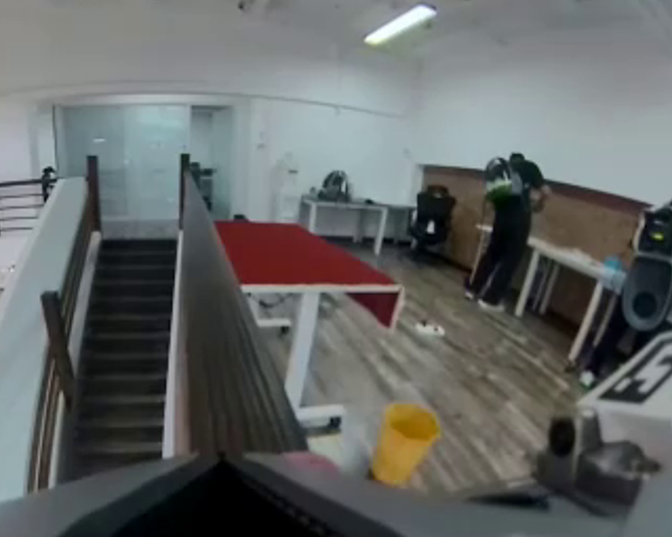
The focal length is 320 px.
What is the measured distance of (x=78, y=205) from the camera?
2647 millimetres

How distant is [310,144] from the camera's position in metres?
4.297

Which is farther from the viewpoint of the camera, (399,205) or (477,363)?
(399,205)

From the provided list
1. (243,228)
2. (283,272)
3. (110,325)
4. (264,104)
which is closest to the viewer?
(283,272)

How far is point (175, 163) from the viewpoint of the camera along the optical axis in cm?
460.4

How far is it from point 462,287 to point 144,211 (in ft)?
15.279

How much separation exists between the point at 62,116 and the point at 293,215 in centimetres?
402.2

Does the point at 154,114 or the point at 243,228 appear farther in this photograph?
the point at 154,114

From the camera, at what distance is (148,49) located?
3013 mm

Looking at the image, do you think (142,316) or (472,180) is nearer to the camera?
(142,316)

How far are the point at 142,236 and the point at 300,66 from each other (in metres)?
3.186

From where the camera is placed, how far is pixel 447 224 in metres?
4.084

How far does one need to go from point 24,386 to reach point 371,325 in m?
2.551

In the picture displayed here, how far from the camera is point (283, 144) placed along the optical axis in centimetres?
413.8

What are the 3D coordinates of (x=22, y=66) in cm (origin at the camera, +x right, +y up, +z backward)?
(-345.3, 270.7, -224.5)

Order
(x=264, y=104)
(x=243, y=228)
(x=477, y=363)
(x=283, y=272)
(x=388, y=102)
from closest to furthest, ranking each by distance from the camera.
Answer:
(x=283, y=272)
(x=243, y=228)
(x=477, y=363)
(x=264, y=104)
(x=388, y=102)

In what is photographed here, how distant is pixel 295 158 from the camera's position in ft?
13.983

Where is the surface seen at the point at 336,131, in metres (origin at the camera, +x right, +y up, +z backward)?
(0.074, 1.881, -4.399)

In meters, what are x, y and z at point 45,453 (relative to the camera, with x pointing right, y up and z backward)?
(-2.061, -1.433, -1.440)

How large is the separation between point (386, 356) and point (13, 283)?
2.528 meters

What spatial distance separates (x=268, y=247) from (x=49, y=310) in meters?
2.066

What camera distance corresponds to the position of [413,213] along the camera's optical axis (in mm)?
4558

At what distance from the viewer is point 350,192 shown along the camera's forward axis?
13.627 ft
